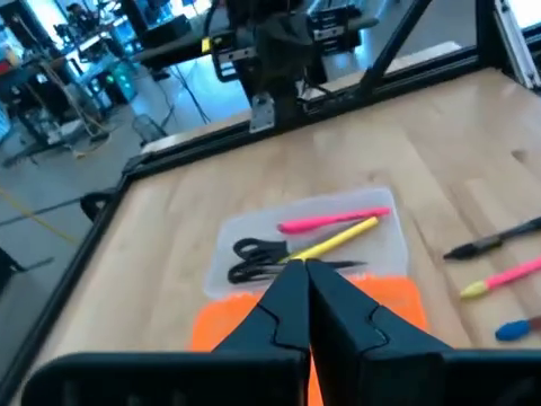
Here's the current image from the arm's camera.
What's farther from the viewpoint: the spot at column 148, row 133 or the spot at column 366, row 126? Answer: spot at column 148, row 133
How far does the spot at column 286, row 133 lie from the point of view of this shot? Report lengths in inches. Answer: 29
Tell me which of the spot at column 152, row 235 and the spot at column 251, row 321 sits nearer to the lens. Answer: spot at column 251, row 321
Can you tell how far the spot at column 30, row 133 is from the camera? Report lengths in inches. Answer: 160
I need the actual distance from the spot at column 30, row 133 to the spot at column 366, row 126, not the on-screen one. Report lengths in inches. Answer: 178
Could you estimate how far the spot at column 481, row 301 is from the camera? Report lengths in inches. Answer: 13
